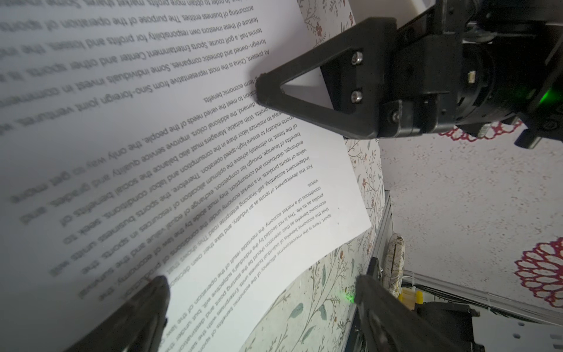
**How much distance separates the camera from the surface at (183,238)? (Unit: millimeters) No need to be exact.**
107 millimeters

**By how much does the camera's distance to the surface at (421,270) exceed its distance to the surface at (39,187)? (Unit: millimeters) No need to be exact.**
547 millimeters

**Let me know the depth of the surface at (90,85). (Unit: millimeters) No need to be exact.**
77 millimeters

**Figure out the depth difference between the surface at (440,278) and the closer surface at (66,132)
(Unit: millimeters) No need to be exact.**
519 millimeters

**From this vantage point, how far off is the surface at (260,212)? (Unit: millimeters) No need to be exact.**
149 millimeters

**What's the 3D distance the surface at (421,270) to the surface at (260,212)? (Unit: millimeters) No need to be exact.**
727 millimeters

